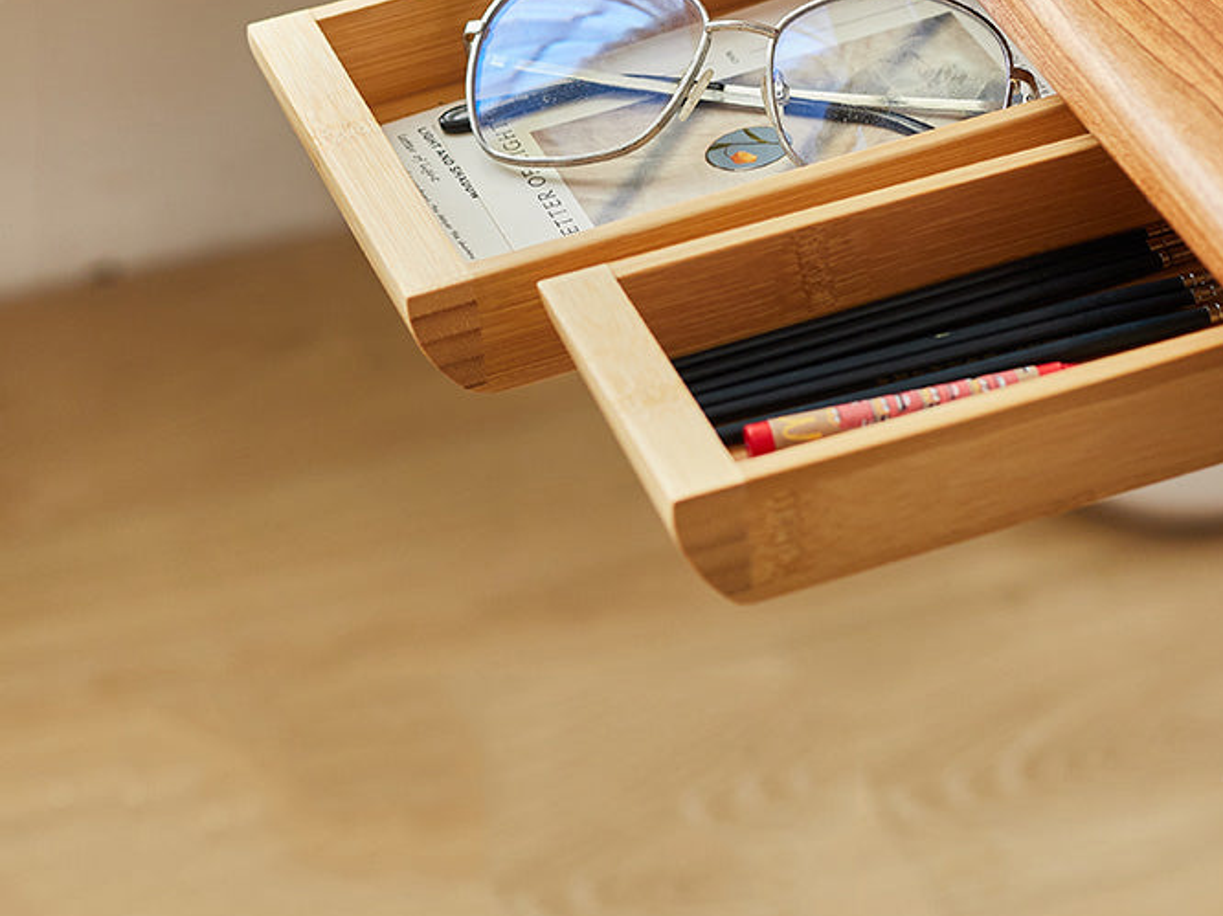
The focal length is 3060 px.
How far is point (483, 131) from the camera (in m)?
0.768
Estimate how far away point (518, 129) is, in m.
0.770
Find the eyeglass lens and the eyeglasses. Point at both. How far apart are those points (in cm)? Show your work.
Eyeglass lens: pixel (583, 61), depth ≈ 77.5 cm
Eyeglasses: pixel (661, 44), depth ≈ 77.7 cm
Gap in the image plane ≈ 2.0 cm
Depth gap = 77.7 − 77.5 = 0.2 cm
Straight-line distance = √(gap in the image plane² + depth gap²) = √(2.0² + 0.2²) = 2.0 cm
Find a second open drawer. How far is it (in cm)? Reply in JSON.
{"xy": [931, 445], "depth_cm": 61.8}
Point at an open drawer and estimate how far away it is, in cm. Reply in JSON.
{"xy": [426, 68], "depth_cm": 79.3}
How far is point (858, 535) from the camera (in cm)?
62.2
